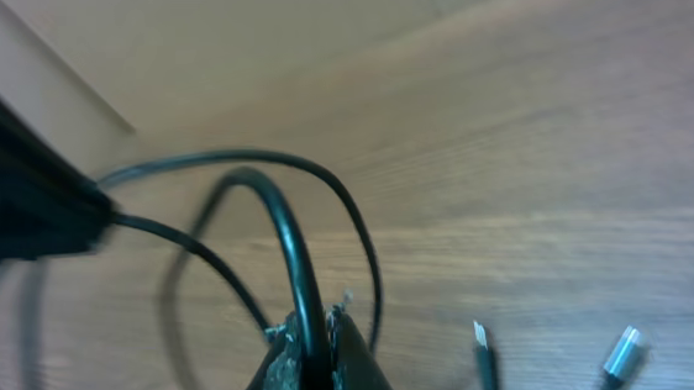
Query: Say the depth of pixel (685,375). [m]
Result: ~0.210 m
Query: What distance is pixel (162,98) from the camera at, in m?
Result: ~0.886 m
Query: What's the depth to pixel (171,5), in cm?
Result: ~69.0 cm
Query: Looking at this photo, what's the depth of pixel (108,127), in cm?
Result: ~100.1 cm
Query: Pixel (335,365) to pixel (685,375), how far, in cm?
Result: ~23.0 cm
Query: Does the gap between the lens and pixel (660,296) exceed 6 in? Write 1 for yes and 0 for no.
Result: 1
